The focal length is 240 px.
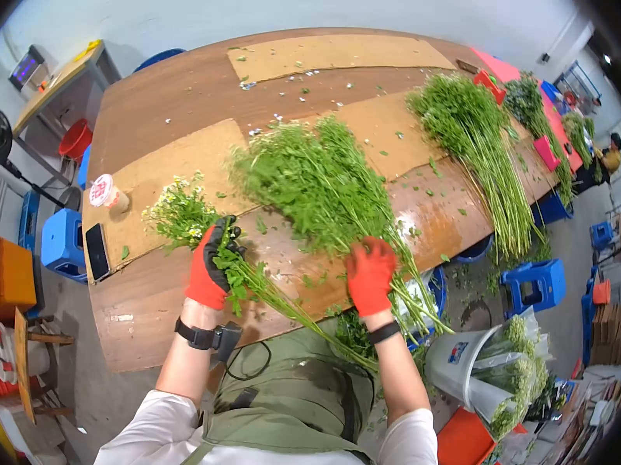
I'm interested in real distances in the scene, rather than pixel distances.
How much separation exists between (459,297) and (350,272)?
1.324m

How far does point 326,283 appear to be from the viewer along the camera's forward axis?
0.536 m

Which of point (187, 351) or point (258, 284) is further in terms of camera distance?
point (258, 284)

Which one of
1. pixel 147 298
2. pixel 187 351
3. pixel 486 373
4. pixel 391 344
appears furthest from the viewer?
pixel 486 373

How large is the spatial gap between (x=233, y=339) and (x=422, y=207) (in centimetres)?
58.5

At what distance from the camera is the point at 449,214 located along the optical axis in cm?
63.1

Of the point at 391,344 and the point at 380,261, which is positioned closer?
the point at 391,344

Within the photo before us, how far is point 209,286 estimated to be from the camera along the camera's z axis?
32.5cm

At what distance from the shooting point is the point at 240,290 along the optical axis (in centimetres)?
37.4

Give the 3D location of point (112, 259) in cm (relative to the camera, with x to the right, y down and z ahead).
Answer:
(-52.2, 6.8, 46.7)

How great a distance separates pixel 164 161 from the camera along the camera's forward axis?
55.9 cm

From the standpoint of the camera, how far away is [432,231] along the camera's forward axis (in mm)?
613

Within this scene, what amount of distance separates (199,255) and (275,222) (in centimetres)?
24.7

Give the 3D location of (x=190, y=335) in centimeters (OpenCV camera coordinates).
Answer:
(-18.5, 16.0, 30.9)

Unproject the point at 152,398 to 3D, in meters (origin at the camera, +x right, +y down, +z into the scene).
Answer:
(-0.236, 0.252, 0.234)

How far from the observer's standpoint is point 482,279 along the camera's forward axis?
1.386m

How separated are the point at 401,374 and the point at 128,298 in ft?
2.110

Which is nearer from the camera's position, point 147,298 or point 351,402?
point 351,402

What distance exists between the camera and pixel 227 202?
0.558 m

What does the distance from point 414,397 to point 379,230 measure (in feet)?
1.260

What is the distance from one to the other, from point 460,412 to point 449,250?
4.582 ft

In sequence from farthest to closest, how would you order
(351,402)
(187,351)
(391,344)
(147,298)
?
(147,298)
(351,402)
(391,344)
(187,351)

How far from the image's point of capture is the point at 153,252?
51.1cm
